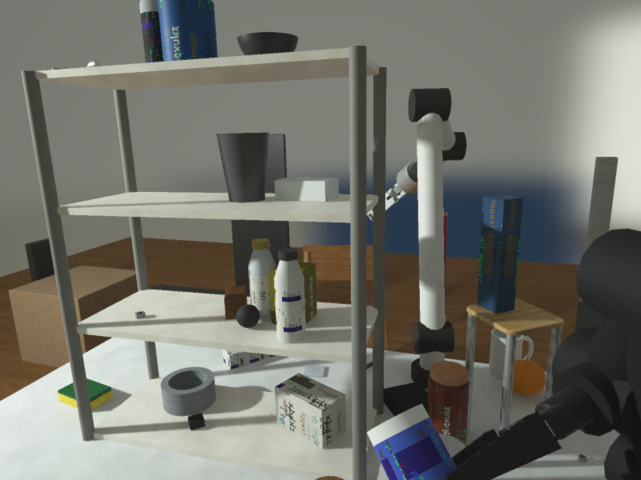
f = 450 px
Which is closer to the camera if you compare the spot at (x=444, y=400) and the bowl at (x=267, y=42)?
bowl at (x=267, y=42)
The spot at (x=95, y=82) or the spot at (x=347, y=380), farther from camera?
spot at (x=347, y=380)
depth from camera for the block at (x=234, y=300)
(in mm) Digits only.
799
